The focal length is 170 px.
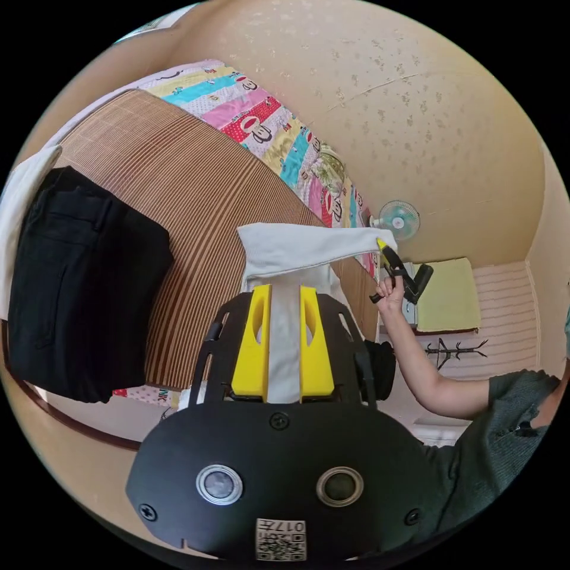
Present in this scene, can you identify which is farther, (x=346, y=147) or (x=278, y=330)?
(x=346, y=147)

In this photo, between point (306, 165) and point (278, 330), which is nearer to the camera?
point (278, 330)

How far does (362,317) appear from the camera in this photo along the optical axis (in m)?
1.138

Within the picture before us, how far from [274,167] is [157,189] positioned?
0.548 meters

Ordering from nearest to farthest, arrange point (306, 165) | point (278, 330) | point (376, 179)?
point (278, 330) < point (306, 165) < point (376, 179)

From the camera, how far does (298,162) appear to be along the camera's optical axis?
812 mm

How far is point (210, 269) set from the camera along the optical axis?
453mm

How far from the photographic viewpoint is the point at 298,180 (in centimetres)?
79.4

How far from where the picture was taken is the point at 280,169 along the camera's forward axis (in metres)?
0.699

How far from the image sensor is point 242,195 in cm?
54.1

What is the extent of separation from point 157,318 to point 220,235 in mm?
303

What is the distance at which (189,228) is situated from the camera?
1.344 ft

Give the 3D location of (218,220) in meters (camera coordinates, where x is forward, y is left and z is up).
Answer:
(0.475, 0.223, 0.223)

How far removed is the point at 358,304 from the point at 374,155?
129.1cm

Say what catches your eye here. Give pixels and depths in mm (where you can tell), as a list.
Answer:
- striped mat [178, 195]: 382 mm
- white shirt [297, 252]

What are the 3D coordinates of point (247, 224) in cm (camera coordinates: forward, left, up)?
(55.4, 14.6, 23.7)

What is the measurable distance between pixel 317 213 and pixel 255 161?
1.460 ft

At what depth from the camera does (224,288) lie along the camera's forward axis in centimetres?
48.0
